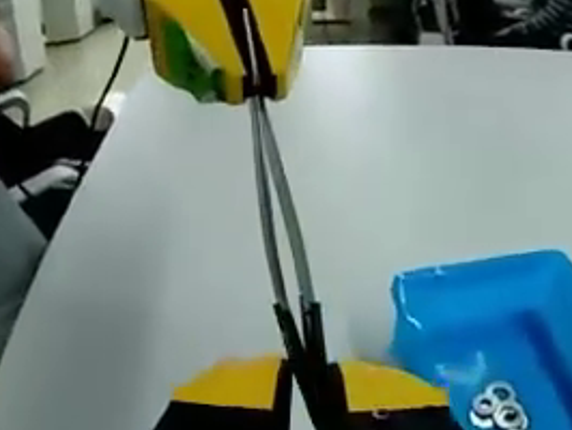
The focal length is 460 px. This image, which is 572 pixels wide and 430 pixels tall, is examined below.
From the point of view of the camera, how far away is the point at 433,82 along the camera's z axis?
63.8 centimetres

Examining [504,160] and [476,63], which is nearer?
[504,160]

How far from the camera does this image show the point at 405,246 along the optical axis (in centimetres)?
35.1

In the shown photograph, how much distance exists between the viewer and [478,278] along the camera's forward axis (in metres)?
0.259

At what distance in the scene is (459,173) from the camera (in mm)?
434

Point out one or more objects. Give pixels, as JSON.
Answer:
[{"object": "tweezers", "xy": [274, 222]}]

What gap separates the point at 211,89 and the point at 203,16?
23 mm

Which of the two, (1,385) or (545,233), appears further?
(545,233)

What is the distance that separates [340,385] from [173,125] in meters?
0.484

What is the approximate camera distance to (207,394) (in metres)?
0.091

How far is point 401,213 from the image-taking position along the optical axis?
383 mm

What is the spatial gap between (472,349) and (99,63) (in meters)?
3.432

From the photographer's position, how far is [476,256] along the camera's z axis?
334 mm

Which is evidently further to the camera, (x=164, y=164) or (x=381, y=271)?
(x=164, y=164)

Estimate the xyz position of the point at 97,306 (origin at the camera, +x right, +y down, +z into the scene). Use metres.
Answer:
(-0.135, 0.068, 0.304)

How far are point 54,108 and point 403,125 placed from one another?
2.504 metres

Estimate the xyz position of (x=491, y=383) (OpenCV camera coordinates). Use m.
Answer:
(0.120, 0.105, 0.240)

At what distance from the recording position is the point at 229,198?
409 millimetres
